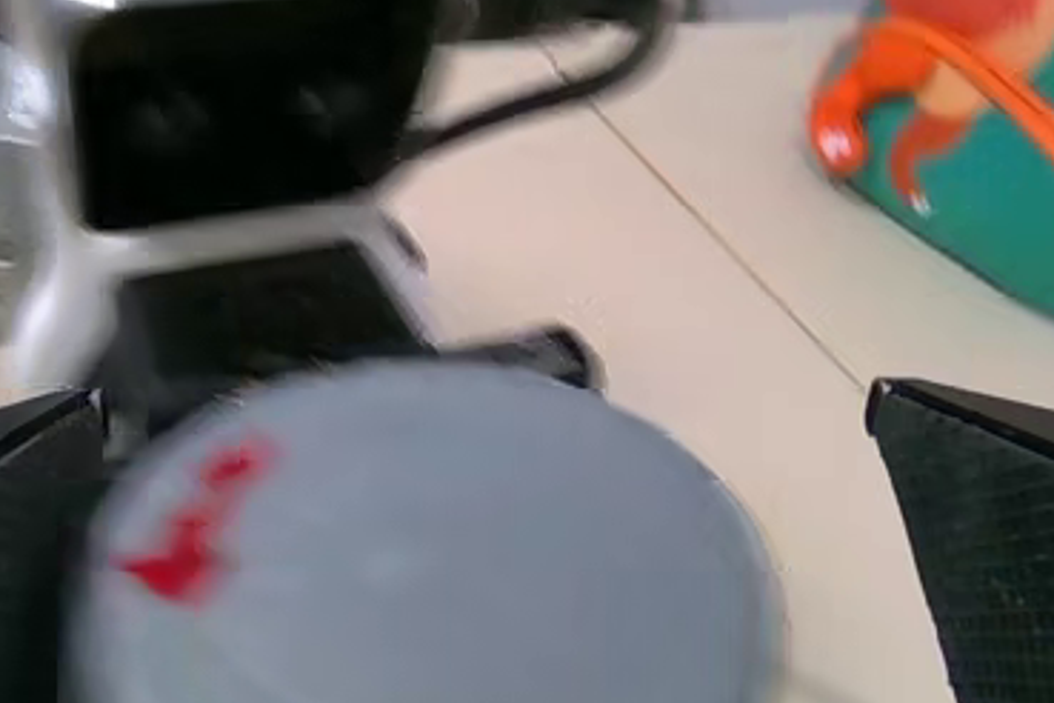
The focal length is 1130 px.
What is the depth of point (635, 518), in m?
0.08
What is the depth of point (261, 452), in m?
0.09
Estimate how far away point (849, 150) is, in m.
0.53
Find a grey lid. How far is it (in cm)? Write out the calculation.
Pixel: (464, 672)
Edge pixels: (72, 633), (772, 656)
Size in the image = sqrt((772 - 72)^2 + (656 - 633)^2) = 700 px
Actual size: about 4.8 cm
Depth = focal length * actual size / size in the image = 1130 * 4.8 / 700 = 7.7 cm
